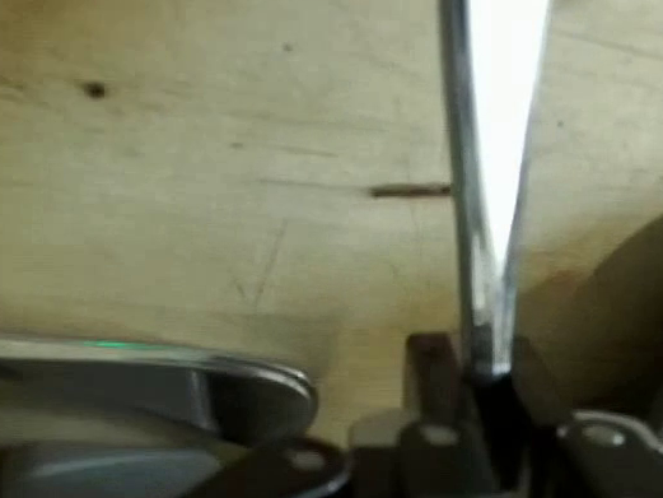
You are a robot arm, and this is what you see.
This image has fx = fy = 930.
<question>Say how far point (472, 392) is from point (17, 69). Give it in inches. Leave out the unit.</question>
<answer>3.6</answer>
<question>Estimate the camera's range to point (472, 392). Give it in inches. Leave out the unit.</question>
<answer>6.3</answer>
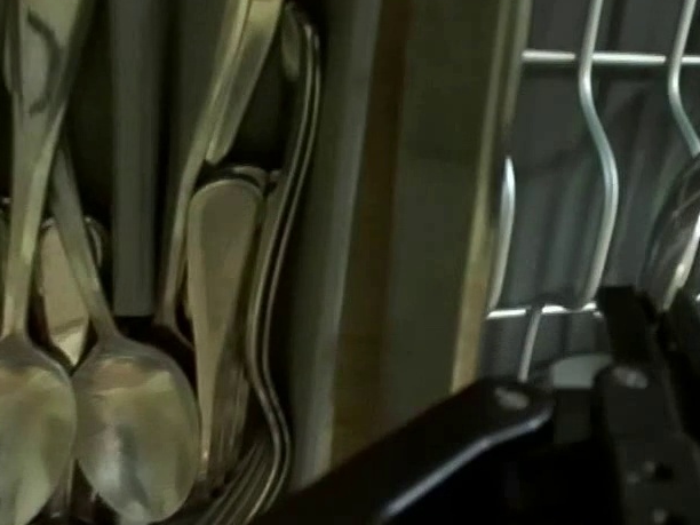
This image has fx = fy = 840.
<question>Say how far point (443, 74) is from point (112, 185). Give it in inches. Leave out the unit.</question>
<answer>4.8</answer>
<question>Estimate the camera's range to point (443, 74). Give it in inches. Leave out the unit.</question>
<answer>7.4</answer>
